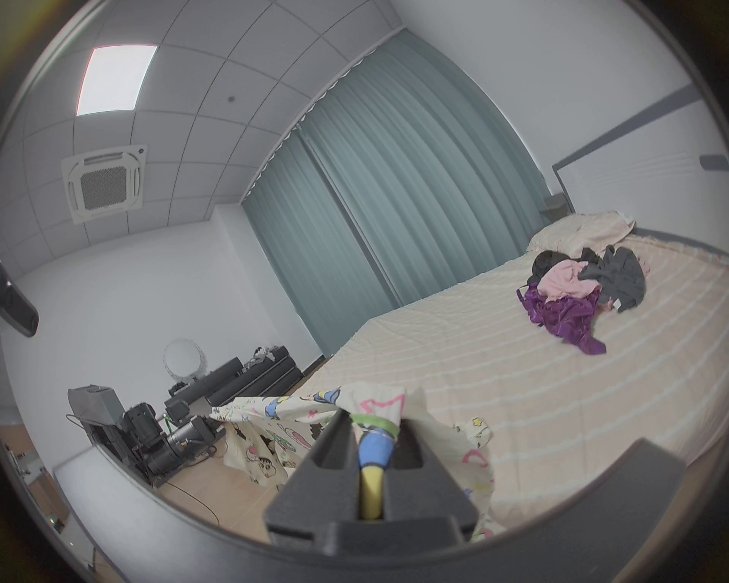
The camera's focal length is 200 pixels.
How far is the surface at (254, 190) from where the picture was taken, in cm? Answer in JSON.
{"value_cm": 256.7}
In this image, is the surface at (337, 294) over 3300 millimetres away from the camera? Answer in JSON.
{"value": false}
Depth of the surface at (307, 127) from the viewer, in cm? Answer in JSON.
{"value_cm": 187.0}
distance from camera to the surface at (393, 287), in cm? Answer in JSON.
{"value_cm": 203.6}
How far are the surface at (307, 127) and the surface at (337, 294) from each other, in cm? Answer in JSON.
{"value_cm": 208.3}
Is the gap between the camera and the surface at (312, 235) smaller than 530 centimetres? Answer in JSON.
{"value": true}
